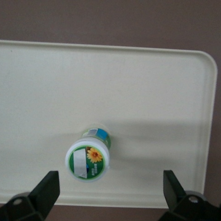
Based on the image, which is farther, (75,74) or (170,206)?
(75,74)

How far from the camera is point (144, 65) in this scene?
0.925 feet

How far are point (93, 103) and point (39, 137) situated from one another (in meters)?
0.107

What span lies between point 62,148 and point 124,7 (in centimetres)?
24.9

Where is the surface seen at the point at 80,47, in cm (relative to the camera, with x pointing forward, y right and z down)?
(28.3, -4.7, -9.9)

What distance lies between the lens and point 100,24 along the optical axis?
27.9 cm

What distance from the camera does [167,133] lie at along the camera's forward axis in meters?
0.294

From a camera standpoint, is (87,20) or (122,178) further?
(122,178)

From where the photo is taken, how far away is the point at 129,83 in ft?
0.942

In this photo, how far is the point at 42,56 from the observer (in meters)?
0.288

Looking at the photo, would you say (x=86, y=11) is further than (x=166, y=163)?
No

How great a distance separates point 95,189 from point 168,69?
0.791 feet

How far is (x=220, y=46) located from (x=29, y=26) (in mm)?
306

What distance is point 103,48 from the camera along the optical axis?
0.281 metres

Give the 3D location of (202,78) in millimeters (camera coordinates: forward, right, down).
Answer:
(279, 151, -53)

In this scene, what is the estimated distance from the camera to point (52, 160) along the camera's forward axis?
309 mm

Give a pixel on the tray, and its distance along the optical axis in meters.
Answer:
[158,92], 0.286 meters

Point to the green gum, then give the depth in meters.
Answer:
(87, 158), 0.211 meters

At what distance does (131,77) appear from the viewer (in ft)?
0.937
